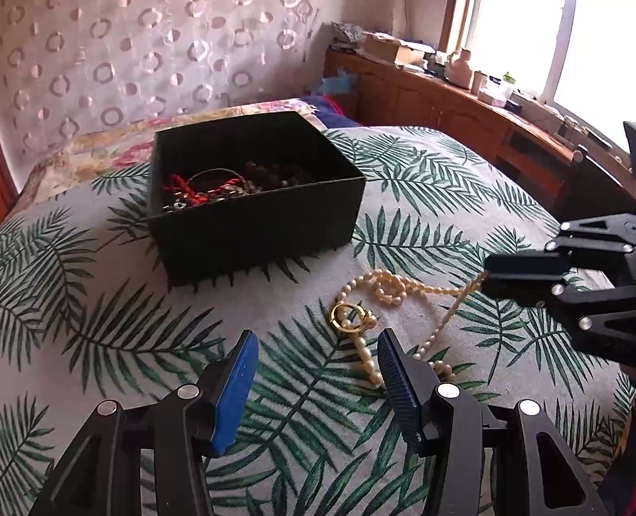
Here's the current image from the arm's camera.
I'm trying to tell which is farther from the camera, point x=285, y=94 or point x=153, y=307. Point x=285, y=94 is farther.
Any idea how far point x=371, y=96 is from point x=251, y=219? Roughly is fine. Just about 71 inches.
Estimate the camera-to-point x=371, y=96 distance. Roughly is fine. Depth: 63 inches.
